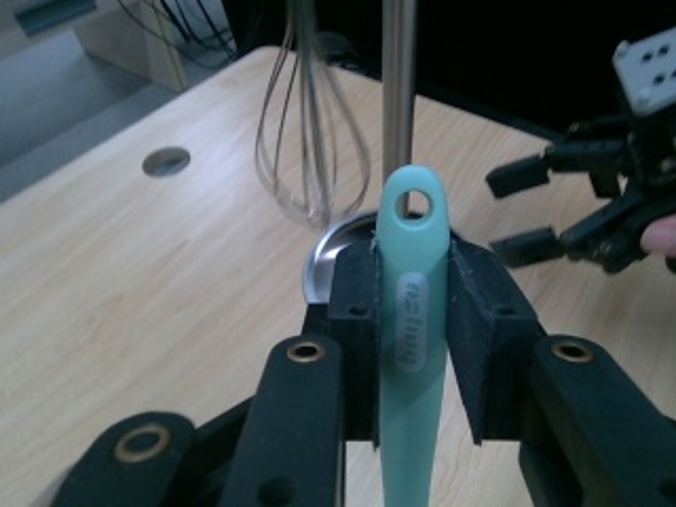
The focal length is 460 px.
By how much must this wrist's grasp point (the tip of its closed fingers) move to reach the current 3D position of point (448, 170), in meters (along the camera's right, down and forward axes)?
(0.095, -0.091, 0.344)

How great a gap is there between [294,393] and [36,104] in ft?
6.385

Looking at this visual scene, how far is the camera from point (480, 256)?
9.7cm

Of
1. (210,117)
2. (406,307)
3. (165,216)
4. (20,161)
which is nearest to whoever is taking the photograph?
(406,307)

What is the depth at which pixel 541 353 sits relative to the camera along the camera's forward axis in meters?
0.068

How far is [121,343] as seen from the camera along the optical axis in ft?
1.159

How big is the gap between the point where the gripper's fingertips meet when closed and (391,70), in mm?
157

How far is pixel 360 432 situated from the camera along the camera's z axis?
0.080 m

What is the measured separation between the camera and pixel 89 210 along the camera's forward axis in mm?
447

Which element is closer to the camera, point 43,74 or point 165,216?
point 165,216

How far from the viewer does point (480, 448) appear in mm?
287

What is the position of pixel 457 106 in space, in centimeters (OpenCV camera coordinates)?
(37.5, -46.0, 141.1)

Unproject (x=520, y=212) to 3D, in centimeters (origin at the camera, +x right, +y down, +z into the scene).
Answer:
(16.9, -3.8, 41.4)

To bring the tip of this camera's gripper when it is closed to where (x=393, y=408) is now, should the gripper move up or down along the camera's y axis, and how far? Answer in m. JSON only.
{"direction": "down", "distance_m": 0.034}

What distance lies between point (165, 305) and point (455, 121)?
0.355 m

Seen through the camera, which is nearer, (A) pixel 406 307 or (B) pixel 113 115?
(A) pixel 406 307

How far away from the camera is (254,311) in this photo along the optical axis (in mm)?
364

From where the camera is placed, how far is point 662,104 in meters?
0.206

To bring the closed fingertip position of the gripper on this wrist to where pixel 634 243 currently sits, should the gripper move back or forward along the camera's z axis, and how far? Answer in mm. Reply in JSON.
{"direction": "forward", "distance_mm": 129}

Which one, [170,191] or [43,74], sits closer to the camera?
[170,191]

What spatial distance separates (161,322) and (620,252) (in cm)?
32.0

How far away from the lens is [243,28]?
1.401 meters

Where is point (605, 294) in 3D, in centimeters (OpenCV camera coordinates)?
(21.4, 3.3, 35.2)

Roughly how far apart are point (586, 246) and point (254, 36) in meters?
1.306

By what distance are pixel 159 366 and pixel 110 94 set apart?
5.271ft

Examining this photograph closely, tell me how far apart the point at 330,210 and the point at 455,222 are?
11.5 cm

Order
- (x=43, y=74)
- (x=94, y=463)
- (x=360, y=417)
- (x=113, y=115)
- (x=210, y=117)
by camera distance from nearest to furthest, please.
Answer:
1. (x=94, y=463)
2. (x=360, y=417)
3. (x=210, y=117)
4. (x=113, y=115)
5. (x=43, y=74)
